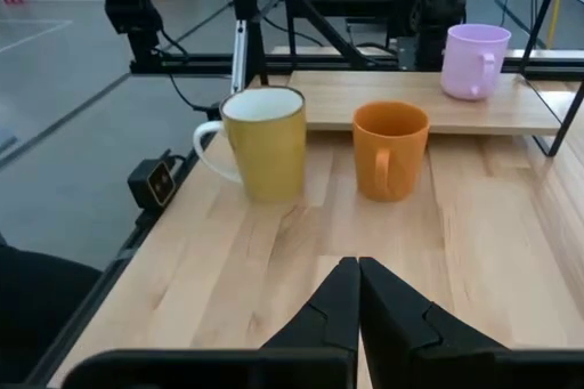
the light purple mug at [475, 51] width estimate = 8.1 cm
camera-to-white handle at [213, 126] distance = 41.0 cm
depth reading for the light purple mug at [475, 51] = 50.8 cm
